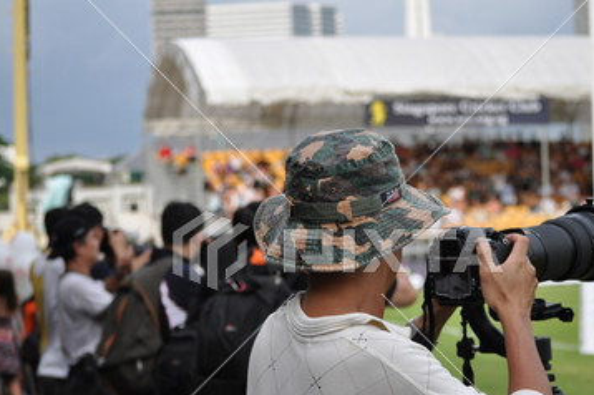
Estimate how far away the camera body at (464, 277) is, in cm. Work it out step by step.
Endpoints: (427, 256), (508, 256)
True size ≈ 14.6 cm
Size in pixels = 508 − 427 = 81 px
Focal length ≈ 1100 px
Distance = focal length × true size / size in pixels = 1100 × 14.6 / 81 = 198.3 cm
